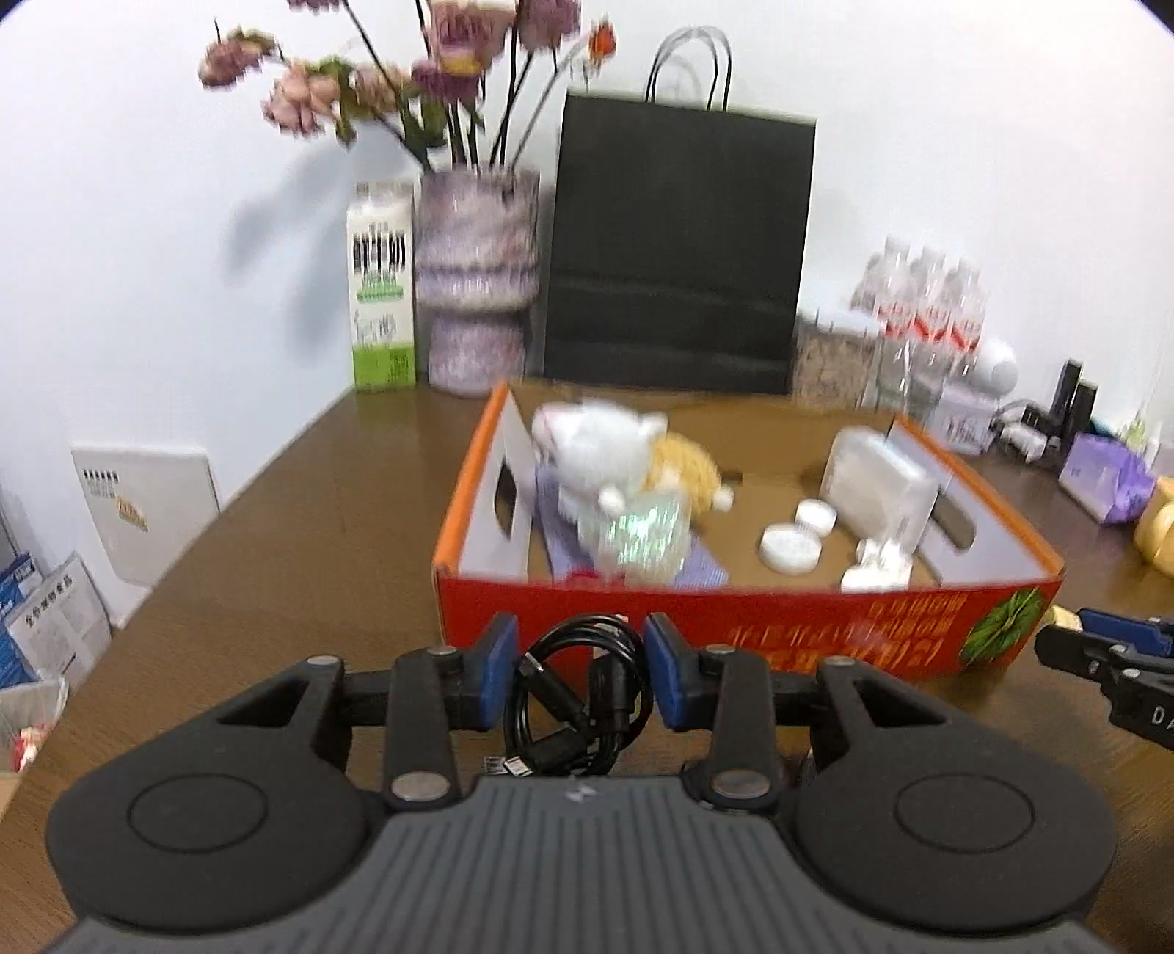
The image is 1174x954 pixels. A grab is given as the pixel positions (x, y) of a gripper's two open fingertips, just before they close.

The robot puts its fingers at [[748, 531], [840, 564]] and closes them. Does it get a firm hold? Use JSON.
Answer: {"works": true}

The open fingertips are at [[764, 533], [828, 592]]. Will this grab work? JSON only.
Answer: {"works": false, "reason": "blocked"}

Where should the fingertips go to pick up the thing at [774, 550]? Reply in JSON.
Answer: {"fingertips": [[745, 542], [833, 569]]}

